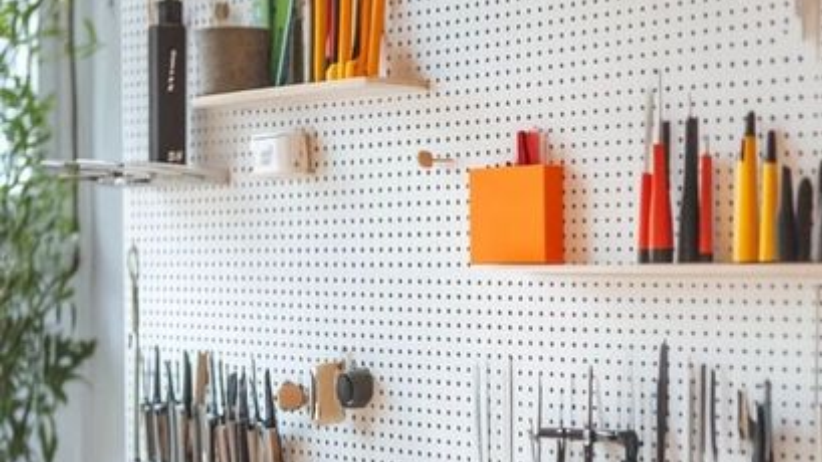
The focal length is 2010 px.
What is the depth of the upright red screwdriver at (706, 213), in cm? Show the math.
Edge pixels: (706, 151), (705, 262)
Real size across the line of sight ≈ 11.1 cm
Size in pixels = sqrt((706 - 705)^2 + (262 - 151)^2) = 111 px
Depth = focal length * real size / size in pixels = 2010 * 11.1 / 111 = 201.0 cm
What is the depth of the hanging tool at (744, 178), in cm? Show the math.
Edge pixels: (746, 116), (746, 263)
Real size across the line of sight ≈ 14.3 cm
Size in pixels = 263 - 116 = 147 px
Depth = focal length * real size / size in pixels = 2010 * 14.3 / 147 = 195.5 cm
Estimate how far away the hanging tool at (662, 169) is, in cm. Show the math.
Edge pixels: (659, 94), (658, 264)
Real size across the line of sight ≈ 17.2 cm
Size in pixels = sqrt((659 - 658)^2 + (264 - 94)^2) = 170 px
Depth = focal length * real size / size in pixels = 2010 * 17.2 / 170 = 203.4 cm
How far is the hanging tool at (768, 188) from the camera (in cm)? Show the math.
Edge pixels: (770, 130), (768, 263)
Real size across the line of sight ≈ 12.7 cm
Size in pixels = sqrt((770 - 768)^2 + (263 - 130)^2) = 133 px
Depth = focal length * real size / size in pixels = 2010 * 12.7 / 133 = 191.9 cm
